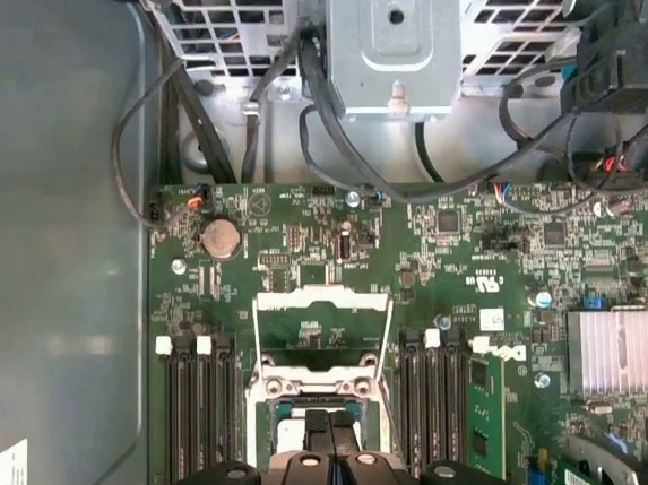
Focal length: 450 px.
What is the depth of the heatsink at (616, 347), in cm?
22.8
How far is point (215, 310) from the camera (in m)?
0.241
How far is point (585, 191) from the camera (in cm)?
24.4
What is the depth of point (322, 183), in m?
0.244
